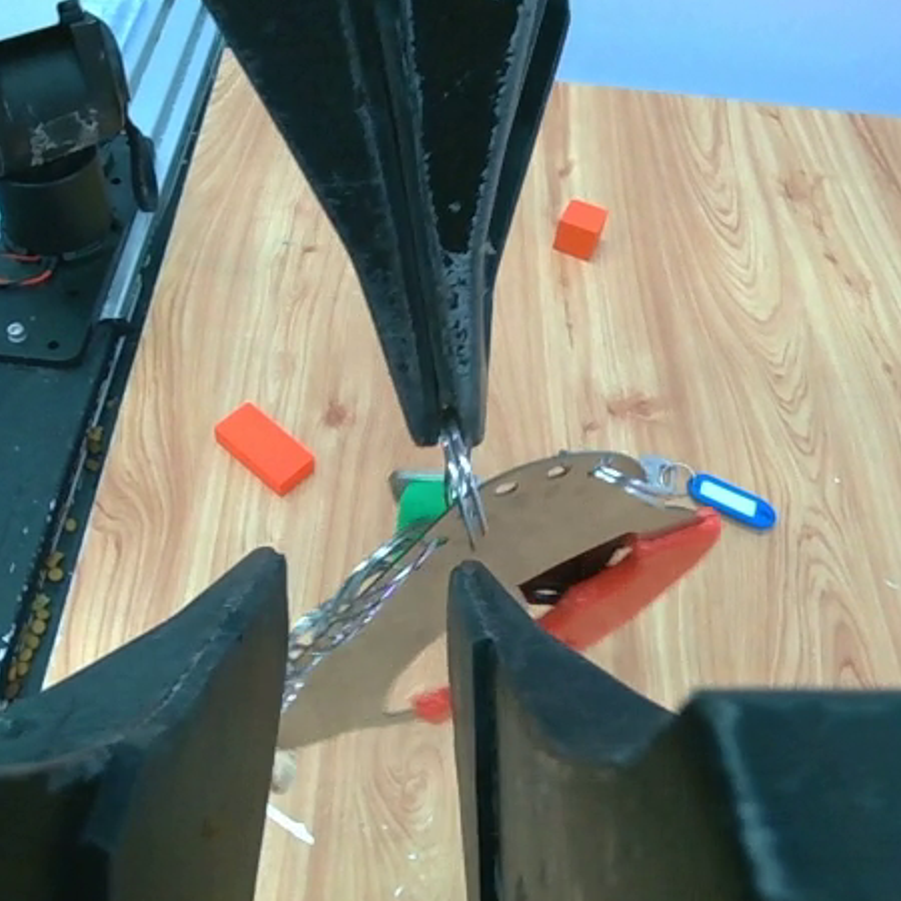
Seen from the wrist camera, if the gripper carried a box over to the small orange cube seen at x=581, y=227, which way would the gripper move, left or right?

Right.

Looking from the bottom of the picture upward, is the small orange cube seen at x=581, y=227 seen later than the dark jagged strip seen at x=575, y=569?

Yes.

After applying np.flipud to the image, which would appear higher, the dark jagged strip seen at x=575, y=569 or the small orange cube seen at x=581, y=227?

The dark jagged strip.

